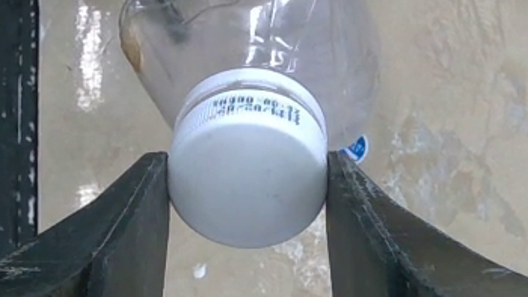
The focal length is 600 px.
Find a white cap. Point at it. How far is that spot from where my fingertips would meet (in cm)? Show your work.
Where the fingertips would meet: at (249, 165), depth ~ 14.9 cm
White cap: at (248, 159), depth ~ 13.5 cm
Ahead = object depth - fingertip depth = 13.5 - 14.9 = -1.4 cm
Right of the fingertips ~ 0.0 cm
Down from the fingertips ~ -0.3 cm
Distance = sqrt(ahead**2 + right**2 + down**2) = sqrt((-1.4)**2 + 0.0**2 + (-0.3)**2) = 1.4 cm
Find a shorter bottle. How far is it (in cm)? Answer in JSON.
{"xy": [248, 27], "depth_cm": 16.9}
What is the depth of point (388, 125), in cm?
42.7
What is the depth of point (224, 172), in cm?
13.7
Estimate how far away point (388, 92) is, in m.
0.432
